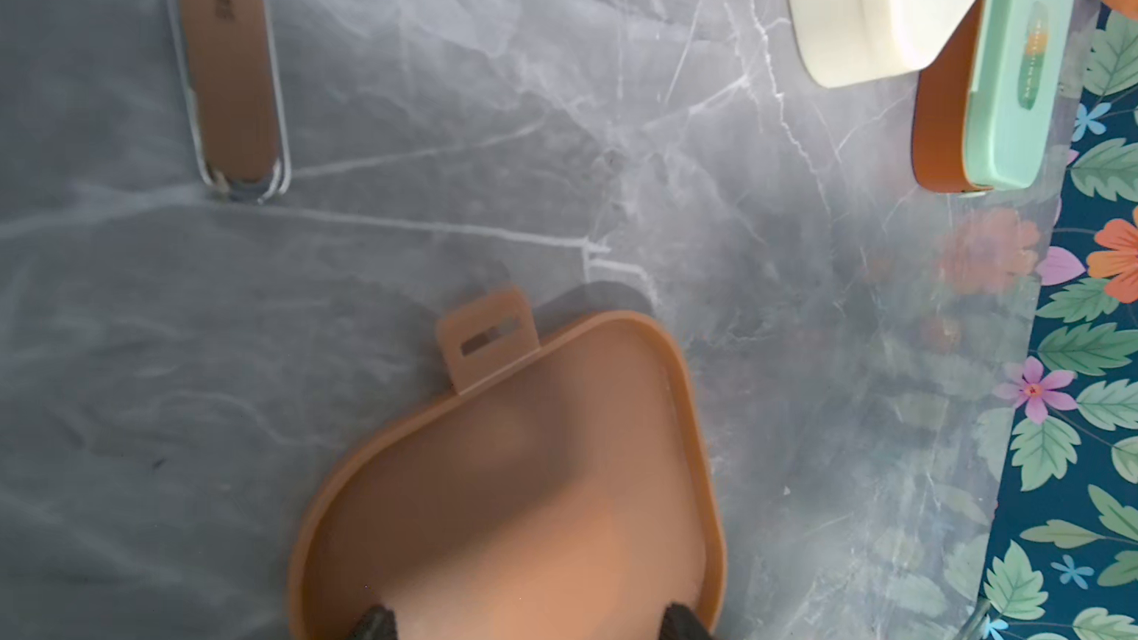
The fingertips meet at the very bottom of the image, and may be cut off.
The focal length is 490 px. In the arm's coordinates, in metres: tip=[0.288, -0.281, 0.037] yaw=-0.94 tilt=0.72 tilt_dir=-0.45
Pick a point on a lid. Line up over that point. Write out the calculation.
Lid: pixel (525, 488)
Where the gripper would land: (484, 581)
Offset right in the image: about 0.012 m
Offset up in the image: about 0.018 m
Image right, in the arm's axes = (cos(yaw), sin(yaw)) = (cos(-0.94), sin(-0.94)) = (0.590, -0.808)
Image up, in the arm's axes = (-sin(yaw), cos(yaw)) = (0.808, 0.590)
Move = offset right * image right + offset up * image up = 0.012 * (0.590, -0.808) + 0.018 * (0.808, 0.590) = (0.022, 0.001) m
Target = tip + move = (0.288, -0.281) + (0.022, 0.001) = (0.310, -0.280) m
Length of the move = sqrt(0.022^2 + 0.001^2) = 0.022 m
Lined up before the move (within 0.02 m)? 0.022 >= 0.02, so no
